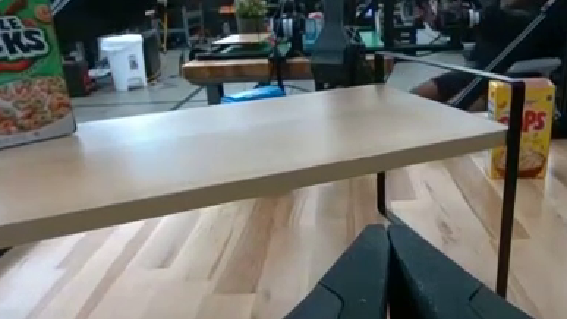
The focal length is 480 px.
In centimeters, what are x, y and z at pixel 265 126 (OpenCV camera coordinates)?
(-1.2, -2.6, 37.7)

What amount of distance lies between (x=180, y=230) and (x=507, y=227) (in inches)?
13.75

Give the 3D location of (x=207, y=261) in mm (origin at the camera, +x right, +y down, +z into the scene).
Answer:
(-73, 100, 479)

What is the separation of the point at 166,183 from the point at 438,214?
1.137ft

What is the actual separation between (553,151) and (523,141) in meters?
0.14

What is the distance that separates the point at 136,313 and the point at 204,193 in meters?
0.19

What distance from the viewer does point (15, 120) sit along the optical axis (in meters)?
0.36

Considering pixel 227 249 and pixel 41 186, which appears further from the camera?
pixel 227 249

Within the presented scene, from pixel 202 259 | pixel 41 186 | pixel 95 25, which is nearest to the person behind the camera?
pixel 41 186

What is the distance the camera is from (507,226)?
1.135 feet

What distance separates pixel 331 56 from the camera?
69.9cm

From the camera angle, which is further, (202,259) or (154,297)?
(202,259)

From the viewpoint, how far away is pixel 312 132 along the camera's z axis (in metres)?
0.35

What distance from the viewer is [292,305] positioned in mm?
397

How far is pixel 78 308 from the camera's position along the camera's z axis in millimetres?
428

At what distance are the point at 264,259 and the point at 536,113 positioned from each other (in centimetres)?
38.0

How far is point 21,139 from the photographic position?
1.211 ft

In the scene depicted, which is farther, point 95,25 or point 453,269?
point 95,25

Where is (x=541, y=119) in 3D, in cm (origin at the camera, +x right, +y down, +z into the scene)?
(32.5, -5.1, 56.2)

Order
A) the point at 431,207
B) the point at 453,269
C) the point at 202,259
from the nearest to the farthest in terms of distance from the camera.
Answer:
the point at 453,269 → the point at 202,259 → the point at 431,207

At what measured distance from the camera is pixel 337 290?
7.1 cm

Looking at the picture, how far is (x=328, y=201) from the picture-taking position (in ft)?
1.91

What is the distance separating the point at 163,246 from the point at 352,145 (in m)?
0.28
